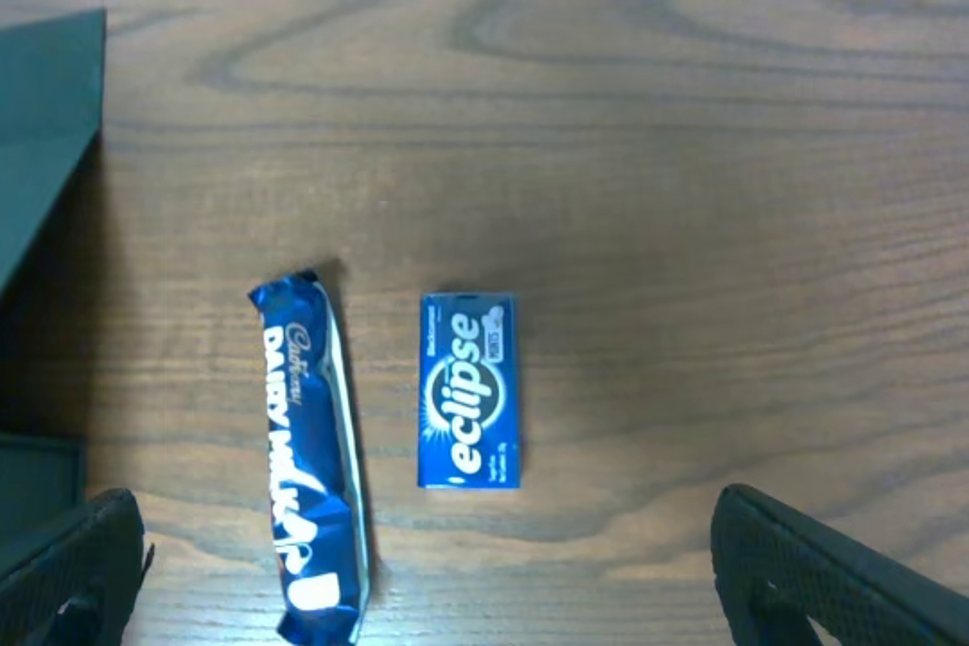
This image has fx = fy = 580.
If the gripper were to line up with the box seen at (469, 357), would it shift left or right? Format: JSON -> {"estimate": "right"}
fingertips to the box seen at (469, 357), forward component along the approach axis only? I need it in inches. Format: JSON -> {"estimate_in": 5.2}
